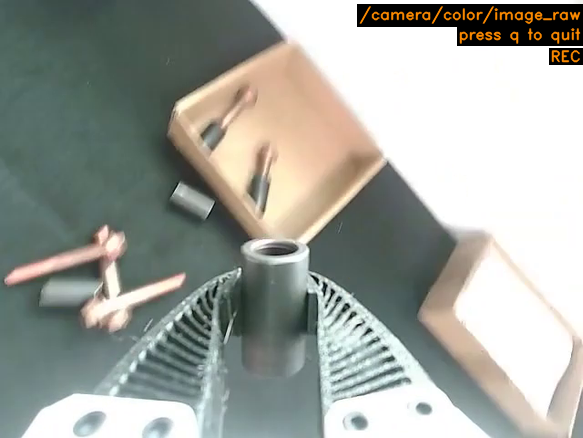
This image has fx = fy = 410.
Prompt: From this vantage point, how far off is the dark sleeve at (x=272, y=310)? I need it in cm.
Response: 11.9 cm

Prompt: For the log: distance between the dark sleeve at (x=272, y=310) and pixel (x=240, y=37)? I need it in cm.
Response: 39.2 cm

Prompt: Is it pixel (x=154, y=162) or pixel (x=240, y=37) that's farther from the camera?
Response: Pixel (x=240, y=37)

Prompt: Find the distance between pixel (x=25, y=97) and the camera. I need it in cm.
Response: 32.8 cm

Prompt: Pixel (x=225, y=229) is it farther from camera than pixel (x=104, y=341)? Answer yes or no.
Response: Yes

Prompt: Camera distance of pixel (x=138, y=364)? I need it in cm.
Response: 9.1 cm

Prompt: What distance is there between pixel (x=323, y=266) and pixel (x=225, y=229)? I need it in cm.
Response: 10.4 cm

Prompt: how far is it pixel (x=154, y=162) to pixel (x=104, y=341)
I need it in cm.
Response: 15.1 cm

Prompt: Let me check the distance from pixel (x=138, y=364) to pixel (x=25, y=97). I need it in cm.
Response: 32.7 cm

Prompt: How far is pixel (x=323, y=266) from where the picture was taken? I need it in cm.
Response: 40.5 cm

